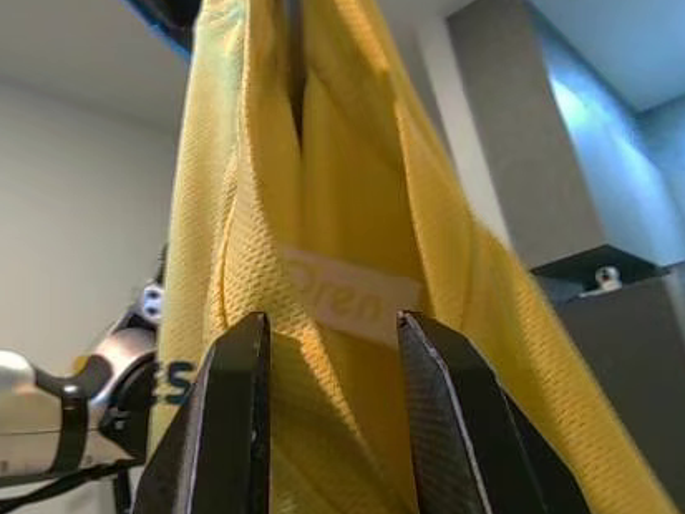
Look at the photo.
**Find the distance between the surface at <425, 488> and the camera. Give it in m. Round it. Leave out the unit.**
0.09

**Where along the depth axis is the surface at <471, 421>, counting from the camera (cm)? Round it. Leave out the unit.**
8

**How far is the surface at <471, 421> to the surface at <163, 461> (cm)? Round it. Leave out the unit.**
3

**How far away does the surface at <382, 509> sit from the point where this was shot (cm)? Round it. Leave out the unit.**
10

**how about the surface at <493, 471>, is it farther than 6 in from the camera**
nope

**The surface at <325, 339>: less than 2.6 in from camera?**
nope

